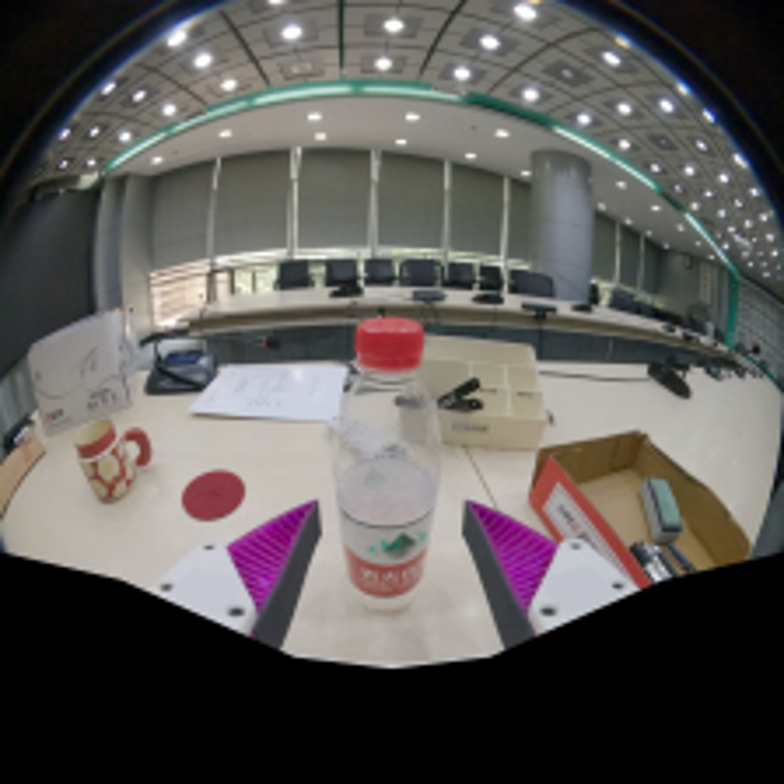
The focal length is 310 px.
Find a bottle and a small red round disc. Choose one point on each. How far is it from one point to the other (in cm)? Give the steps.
Bottle: at (386, 435), depth: about 14.4 cm
Small red round disc: at (215, 495), depth: about 31.7 cm
Offset in the image plane: about 24.5 cm
Depth offset = 31.7 - 14.4 = 17.3 cm
Total distance = sqrt(offset in the image plane^2 + depth offset^2) = sqrt(24.5^2 + 17.3^2) = 30.0 cm
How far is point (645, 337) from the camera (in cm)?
204.9
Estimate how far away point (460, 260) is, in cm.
537.2
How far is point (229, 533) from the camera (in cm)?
26.9
